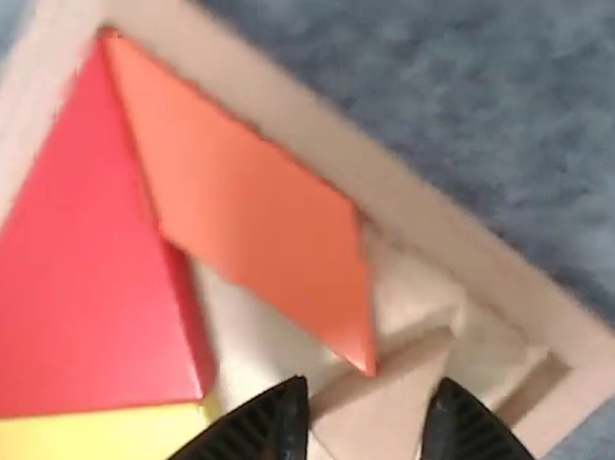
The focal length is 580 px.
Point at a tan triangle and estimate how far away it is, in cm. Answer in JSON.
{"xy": [381, 426], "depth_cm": 11.9}
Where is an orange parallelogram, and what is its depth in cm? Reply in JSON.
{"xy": [253, 215], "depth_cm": 10.5}
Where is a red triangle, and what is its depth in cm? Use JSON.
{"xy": [76, 277], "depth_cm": 11.4}
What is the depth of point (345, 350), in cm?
11.5
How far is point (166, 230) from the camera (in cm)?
10.9
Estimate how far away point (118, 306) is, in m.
0.12
